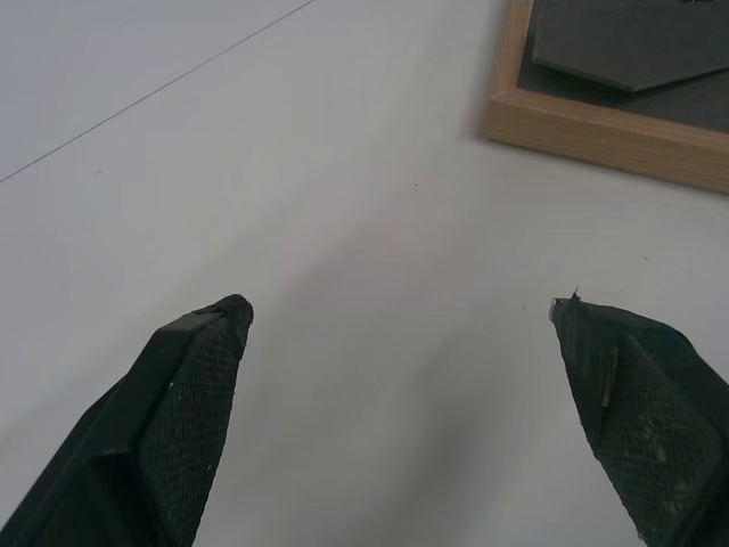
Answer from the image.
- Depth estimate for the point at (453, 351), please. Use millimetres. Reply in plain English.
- In this image, the depth of the point at (453, 351) is roughly 145 millimetres.
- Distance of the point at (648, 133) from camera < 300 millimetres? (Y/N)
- Y
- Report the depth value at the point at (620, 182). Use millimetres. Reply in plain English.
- The point at (620, 182) appears at a camera distance of 187 millimetres.
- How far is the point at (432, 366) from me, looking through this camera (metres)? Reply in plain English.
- The camera is separated from the point at (432, 366) by 0.143 metres.
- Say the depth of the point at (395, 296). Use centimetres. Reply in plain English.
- From the lens, the point at (395, 296) is about 15.9 centimetres away.
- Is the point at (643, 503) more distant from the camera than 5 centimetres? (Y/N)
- Y
